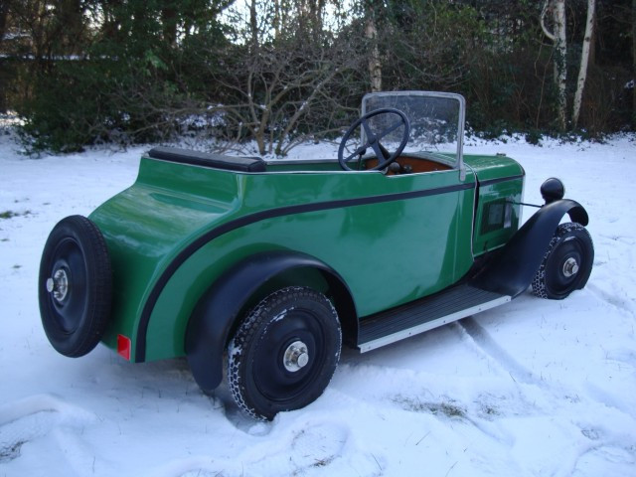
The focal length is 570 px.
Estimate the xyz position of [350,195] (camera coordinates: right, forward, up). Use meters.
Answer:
(0.17, 3.10, 0.23)

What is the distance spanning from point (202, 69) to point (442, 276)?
8246 millimetres

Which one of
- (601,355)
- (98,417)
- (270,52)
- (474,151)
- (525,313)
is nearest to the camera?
(98,417)

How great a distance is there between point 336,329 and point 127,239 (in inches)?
43.8

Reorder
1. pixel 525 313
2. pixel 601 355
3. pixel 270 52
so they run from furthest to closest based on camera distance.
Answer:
pixel 270 52, pixel 525 313, pixel 601 355

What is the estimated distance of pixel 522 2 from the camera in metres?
13.6

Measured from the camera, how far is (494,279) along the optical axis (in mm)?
4047

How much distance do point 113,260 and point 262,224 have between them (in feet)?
2.41

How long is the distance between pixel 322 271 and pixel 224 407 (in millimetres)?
843

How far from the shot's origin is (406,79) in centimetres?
1223

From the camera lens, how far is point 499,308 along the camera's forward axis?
4.25 m

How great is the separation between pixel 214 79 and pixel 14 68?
389 cm

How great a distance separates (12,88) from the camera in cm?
1128

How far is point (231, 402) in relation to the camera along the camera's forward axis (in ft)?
9.61

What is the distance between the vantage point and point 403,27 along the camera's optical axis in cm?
1280

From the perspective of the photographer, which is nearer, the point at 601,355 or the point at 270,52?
the point at 601,355

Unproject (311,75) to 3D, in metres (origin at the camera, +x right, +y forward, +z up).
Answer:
(-0.11, 9.81, 2.80)

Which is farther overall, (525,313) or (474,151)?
(474,151)

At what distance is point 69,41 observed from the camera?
10.8 m

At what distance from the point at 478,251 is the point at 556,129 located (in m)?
10.6

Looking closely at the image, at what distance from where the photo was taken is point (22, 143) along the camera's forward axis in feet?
35.2

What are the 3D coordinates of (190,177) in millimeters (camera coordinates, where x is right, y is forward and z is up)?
(-668, 3000, 320)

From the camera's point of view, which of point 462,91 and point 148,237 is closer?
point 148,237
